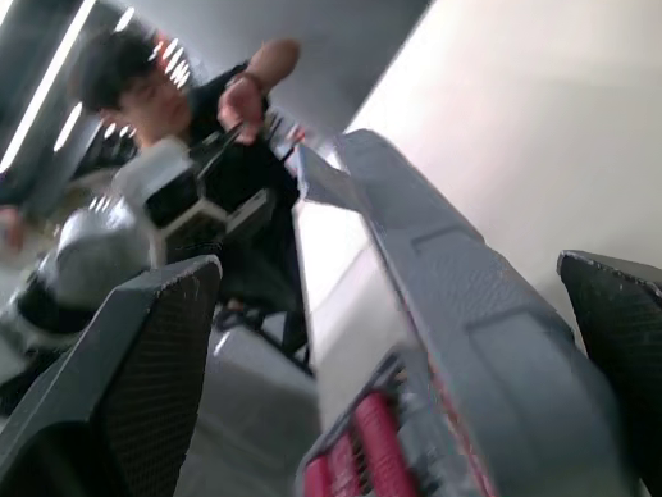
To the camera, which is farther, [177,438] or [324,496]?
[324,496]

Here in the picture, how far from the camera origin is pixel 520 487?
0.218 feet

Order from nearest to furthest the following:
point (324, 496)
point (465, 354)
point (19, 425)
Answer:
point (19, 425), point (465, 354), point (324, 496)

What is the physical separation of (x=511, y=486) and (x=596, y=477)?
11 mm

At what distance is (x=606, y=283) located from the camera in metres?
0.08

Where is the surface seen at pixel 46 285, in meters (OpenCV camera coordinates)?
(-0.197, 0.025, 0.352)

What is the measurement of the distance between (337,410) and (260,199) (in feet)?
0.53

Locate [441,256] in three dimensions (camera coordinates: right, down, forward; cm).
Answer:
(2.2, 0.2, 10.1)

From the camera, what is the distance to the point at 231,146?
0.32m

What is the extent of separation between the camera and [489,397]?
0.07 m

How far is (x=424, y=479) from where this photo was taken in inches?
9.17

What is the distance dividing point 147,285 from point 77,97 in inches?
39.70

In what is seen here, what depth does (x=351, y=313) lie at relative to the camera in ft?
1.39

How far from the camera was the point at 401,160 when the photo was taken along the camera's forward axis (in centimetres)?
16.0

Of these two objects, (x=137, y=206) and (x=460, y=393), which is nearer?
(x=460, y=393)

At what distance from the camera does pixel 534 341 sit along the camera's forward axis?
0.08m

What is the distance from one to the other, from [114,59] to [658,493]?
3.389 feet

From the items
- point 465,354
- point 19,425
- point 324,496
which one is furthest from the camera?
point 324,496

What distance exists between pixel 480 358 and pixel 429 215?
0.145ft

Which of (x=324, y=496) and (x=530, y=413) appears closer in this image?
(x=530, y=413)

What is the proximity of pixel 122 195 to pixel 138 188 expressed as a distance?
0.035 feet

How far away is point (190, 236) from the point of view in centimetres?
31.1

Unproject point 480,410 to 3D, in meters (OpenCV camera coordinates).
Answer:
(0.022, 0.023, 0.072)
